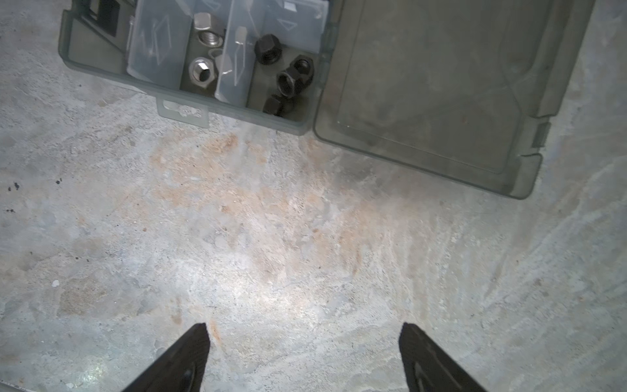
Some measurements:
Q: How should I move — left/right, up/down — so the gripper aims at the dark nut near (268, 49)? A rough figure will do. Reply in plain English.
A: In the wrist camera view, aligning the jaws with the dark nut near (268, 49) takes a move of 26 millimetres to the left and 117 millimetres up.
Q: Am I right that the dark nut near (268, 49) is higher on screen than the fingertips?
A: Yes.
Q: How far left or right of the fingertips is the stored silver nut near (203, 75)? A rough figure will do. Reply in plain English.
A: The left-right offset of the stored silver nut near (203, 75) with respect to the end effector is 92 millimetres to the left.
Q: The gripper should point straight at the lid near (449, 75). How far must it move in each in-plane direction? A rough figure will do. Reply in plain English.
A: In the plane perpendicular to the gripper's axis, the tool must move to align with the lid near (449, 75) by 138 millimetres to the right and 100 millimetres up.
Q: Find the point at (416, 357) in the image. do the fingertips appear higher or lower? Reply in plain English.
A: In the image, the fingertips appear higher than the point at (416, 357).
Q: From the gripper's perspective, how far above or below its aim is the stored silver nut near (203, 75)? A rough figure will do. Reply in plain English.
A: The vertical component of the stored silver nut near (203, 75)'s offset from the gripper axis, in the wrist image, is 101 millimetres up.
